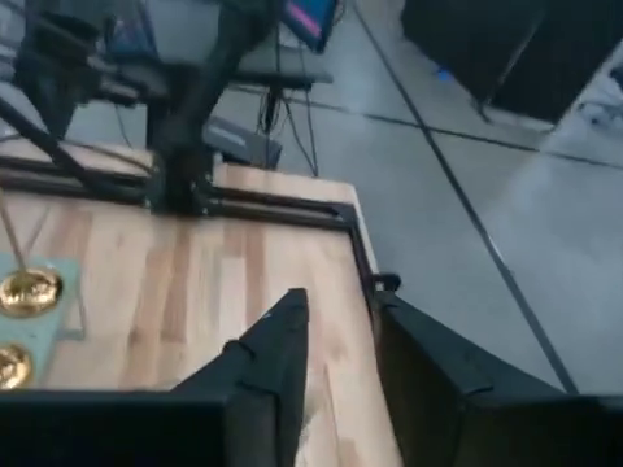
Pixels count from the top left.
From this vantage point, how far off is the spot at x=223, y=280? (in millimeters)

732 mm

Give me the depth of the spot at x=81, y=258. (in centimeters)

68.2 cm

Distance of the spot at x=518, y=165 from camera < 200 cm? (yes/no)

No

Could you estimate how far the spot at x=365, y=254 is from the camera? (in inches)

33.8 in

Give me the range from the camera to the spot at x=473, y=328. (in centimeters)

204.4 cm

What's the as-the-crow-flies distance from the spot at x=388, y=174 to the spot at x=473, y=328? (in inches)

47.0 in

